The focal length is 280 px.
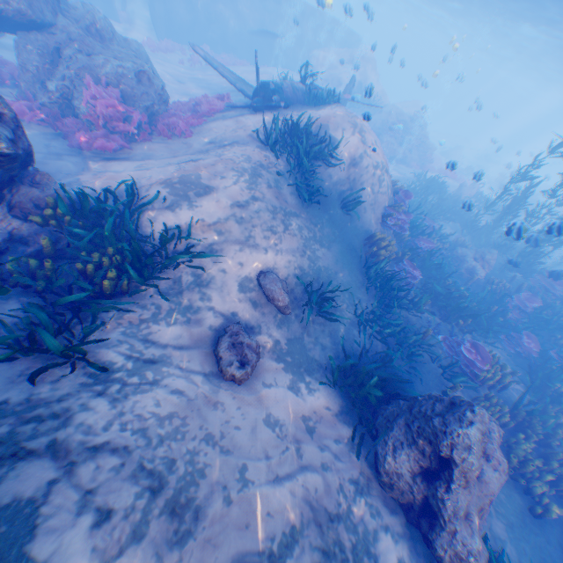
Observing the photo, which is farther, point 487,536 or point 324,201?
point 324,201

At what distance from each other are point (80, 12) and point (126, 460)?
16.4 metres

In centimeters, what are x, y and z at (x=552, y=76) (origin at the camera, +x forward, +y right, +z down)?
(3931, 3790, -2856)

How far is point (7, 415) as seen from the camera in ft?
11.4

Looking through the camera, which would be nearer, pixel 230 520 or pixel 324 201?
pixel 230 520

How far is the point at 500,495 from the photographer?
6594mm

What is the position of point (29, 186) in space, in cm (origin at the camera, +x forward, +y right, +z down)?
(606, -543, -206)

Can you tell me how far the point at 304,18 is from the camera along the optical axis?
28.4 metres

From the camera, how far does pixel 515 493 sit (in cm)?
679

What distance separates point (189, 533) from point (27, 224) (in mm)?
6409

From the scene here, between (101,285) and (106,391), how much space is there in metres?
2.46

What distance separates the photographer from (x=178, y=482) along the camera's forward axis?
363 cm

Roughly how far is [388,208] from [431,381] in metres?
6.63

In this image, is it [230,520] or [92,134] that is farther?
[92,134]

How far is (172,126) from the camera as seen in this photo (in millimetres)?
10594

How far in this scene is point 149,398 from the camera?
4.46m

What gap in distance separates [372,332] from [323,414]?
134 inches

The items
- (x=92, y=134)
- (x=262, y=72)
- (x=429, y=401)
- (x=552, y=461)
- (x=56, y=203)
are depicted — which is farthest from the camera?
(x=262, y=72)

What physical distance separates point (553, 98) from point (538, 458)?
77.8 meters

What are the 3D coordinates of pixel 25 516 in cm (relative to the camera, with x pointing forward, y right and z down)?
(271, -246, 226)

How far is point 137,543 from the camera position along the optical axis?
2.93 metres

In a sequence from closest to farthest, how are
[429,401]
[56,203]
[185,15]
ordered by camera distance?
1. [429,401]
2. [56,203]
3. [185,15]

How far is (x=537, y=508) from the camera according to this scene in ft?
21.0
